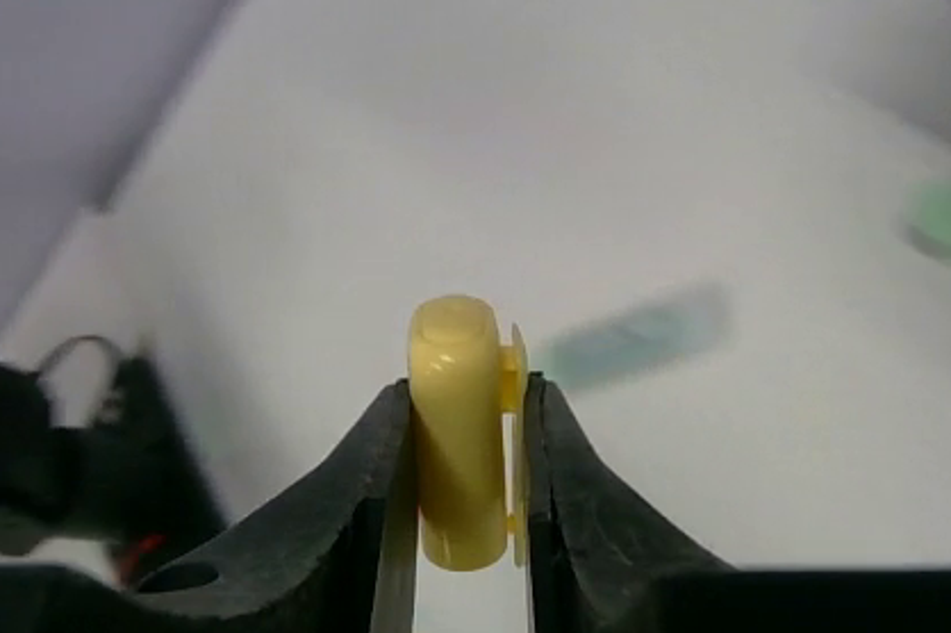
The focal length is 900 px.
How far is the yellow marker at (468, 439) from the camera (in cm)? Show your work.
True size ≈ 4.4 cm
Endpoints: (468, 297), (468, 570)
Apparent size = 570 - 297 = 273 px
Depth = focal length · true size / apparent size = 900 · 4.4 / 273 = 14.5 cm
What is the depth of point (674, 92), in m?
0.403
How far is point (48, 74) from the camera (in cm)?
64.8
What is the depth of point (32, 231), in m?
0.705
